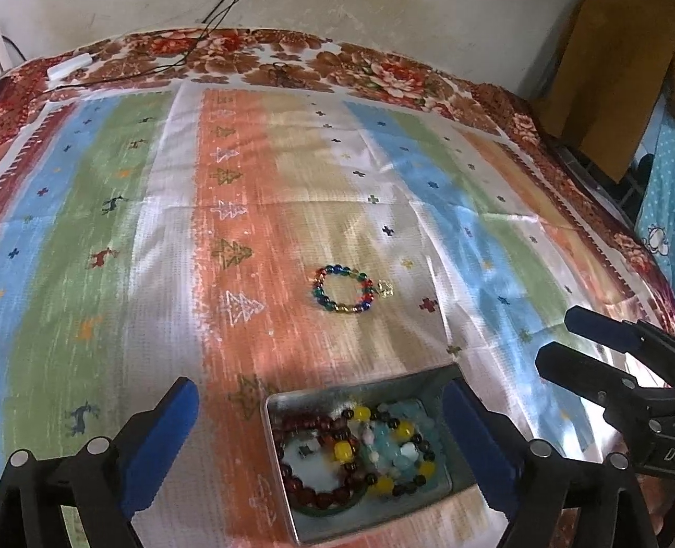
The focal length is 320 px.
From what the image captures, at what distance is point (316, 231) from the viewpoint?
364 mm

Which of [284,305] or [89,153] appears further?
[89,153]

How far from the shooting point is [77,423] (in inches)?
6.22

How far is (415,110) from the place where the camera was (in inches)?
31.53

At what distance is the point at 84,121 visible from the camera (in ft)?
1.336

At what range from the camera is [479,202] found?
532mm

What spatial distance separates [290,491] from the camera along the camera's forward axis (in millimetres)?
179

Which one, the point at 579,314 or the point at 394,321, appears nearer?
the point at 579,314

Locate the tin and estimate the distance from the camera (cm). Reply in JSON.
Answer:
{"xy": [406, 503], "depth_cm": 19.3}

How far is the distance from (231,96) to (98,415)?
610 millimetres

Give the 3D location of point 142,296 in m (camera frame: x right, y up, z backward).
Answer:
(-0.172, -0.018, -0.246)

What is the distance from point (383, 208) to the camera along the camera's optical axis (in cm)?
42.4

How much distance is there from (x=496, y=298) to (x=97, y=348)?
44.1 cm

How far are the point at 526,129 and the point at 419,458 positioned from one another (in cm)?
119.8

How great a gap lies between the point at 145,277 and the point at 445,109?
0.961 meters

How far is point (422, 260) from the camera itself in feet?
1.235

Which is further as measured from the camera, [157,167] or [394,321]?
[157,167]

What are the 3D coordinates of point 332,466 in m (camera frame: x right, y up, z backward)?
(-0.002, -0.136, -0.198)
